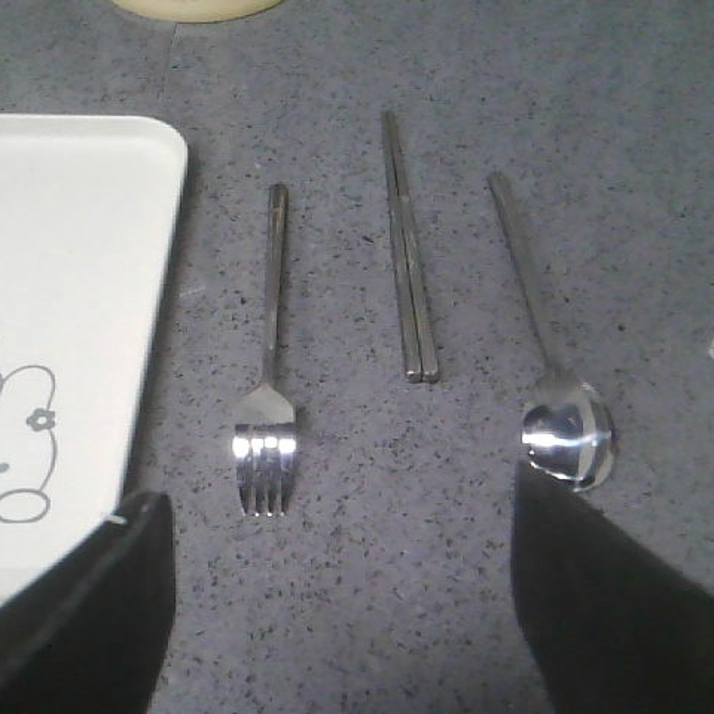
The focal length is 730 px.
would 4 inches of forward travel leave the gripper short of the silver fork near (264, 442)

yes

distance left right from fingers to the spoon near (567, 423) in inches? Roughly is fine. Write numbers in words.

right four inches

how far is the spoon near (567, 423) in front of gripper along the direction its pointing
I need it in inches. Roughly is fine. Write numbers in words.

seven inches

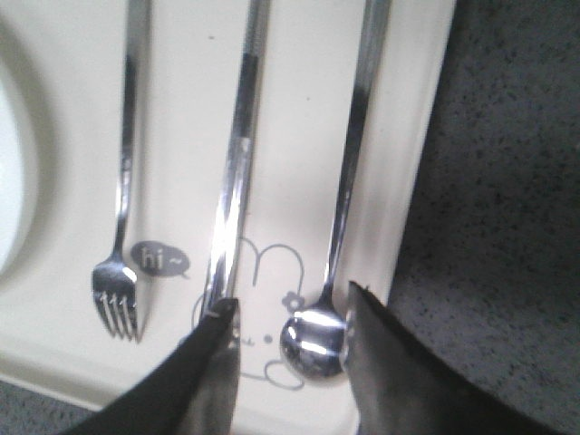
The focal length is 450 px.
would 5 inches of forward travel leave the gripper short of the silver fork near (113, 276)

no

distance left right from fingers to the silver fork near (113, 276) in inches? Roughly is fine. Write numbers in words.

left four inches

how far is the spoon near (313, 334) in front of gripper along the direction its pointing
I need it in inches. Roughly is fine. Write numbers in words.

three inches

